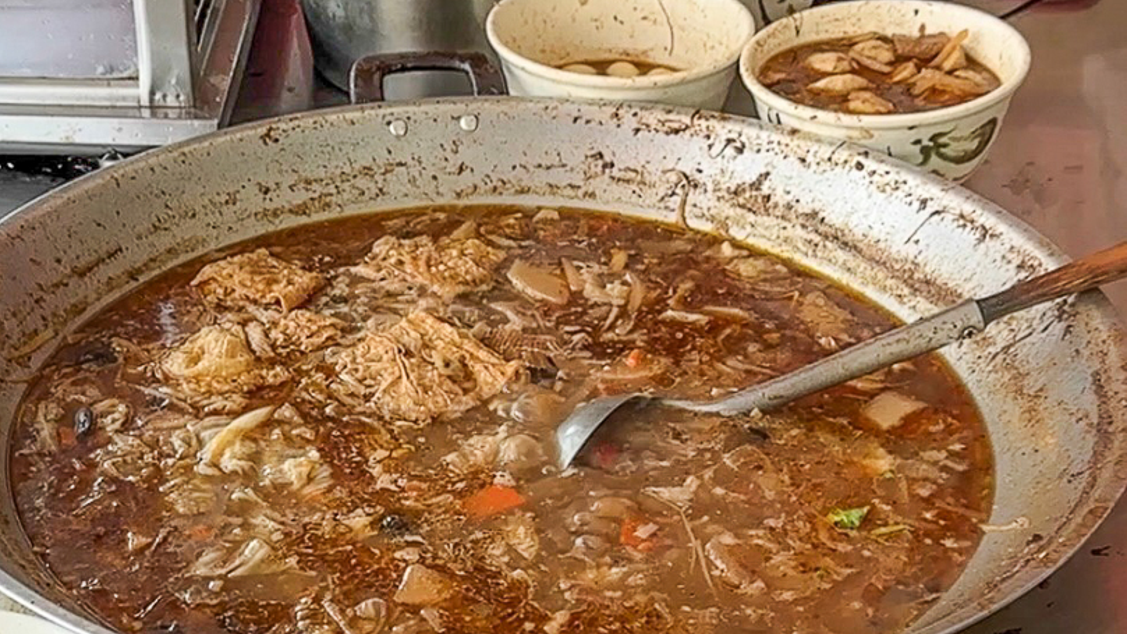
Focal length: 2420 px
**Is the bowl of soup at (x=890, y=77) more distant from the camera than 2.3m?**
No.

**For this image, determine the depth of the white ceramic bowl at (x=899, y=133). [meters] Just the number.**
1.365

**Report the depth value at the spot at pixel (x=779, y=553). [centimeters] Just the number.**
117.3

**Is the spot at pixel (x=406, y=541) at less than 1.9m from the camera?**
Yes.

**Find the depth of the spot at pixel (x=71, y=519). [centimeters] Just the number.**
119.5

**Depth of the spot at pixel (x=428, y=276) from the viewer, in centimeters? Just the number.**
135.2

